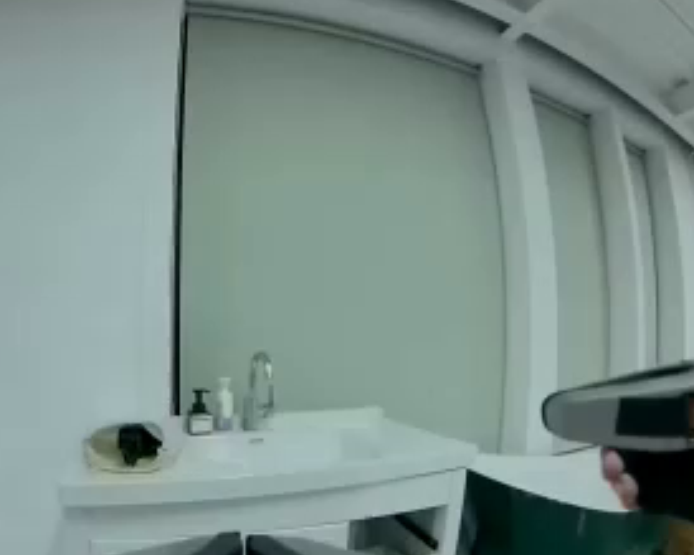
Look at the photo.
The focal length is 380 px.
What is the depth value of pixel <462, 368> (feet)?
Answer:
5.9 ft
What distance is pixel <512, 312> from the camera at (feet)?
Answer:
6.4 ft
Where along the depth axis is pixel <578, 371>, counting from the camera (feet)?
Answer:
7.0 ft
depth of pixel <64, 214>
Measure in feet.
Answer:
3.4 ft
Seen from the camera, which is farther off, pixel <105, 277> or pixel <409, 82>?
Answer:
Pixel <409, 82>
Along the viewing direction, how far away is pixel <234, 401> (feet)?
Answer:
3.9 ft
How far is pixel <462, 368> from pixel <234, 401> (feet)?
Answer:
3.6 ft
